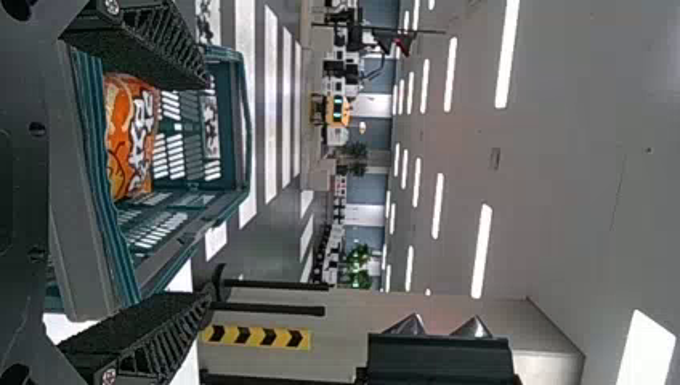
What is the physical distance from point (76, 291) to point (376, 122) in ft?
35.218

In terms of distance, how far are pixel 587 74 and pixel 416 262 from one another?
628.4 cm

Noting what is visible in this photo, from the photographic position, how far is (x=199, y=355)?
99.79 inches

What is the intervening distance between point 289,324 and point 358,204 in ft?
27.624

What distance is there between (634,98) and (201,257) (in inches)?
115.97

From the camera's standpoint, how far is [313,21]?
20.276 feet

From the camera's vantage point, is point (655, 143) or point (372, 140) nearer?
point (655, 143)

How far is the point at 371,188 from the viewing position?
1089.8 cm

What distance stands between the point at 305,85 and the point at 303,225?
2842mm

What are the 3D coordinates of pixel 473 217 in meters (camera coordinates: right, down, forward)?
(1.795, 0.356, 4.658)

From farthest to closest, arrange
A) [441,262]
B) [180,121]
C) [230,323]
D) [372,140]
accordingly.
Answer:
[372,140], [441,262], [230,323], [180,121]

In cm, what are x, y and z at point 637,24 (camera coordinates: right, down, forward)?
(177.7, -99.4, 206.2)

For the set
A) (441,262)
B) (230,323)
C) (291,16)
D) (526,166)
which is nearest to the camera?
(230,323)

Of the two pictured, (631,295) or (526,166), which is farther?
(526,166)

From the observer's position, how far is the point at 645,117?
6.430 ft

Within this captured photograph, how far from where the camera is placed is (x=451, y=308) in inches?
115.33

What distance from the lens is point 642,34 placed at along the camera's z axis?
6.632 feet

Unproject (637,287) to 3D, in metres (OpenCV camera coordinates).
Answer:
(1.694, 0.554, 1.963)

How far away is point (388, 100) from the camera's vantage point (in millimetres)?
10501

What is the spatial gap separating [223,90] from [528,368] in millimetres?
2765

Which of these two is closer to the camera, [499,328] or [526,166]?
[499,328]

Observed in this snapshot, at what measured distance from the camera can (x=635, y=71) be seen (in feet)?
6.720

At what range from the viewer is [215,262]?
2710mm
